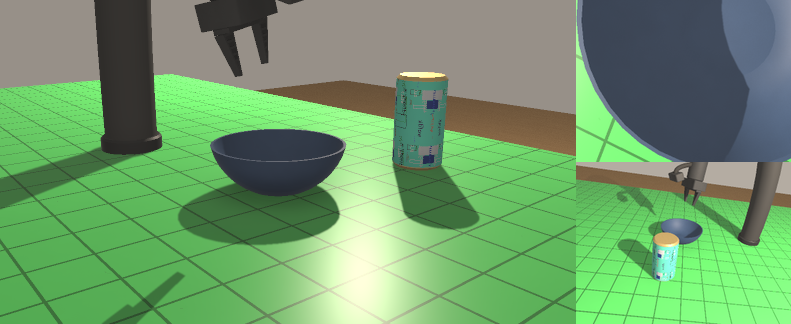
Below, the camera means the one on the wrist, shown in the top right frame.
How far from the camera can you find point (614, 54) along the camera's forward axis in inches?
7.94

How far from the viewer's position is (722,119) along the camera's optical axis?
0.212 metres

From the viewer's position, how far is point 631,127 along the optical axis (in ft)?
0.637

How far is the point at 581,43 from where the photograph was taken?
0.184m

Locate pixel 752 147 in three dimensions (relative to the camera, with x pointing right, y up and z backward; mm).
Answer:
(44, -43, -191)

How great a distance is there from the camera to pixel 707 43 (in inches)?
8.48

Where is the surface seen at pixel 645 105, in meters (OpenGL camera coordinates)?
(-0.025, -0.016, -0.208)

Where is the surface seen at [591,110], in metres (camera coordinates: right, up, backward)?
(-0.074, -0.025, -0.260)

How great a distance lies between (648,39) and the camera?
21.5 centimetres

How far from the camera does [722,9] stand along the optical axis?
0.678 feet

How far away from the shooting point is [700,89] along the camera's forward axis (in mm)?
223

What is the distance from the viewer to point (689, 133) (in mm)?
207
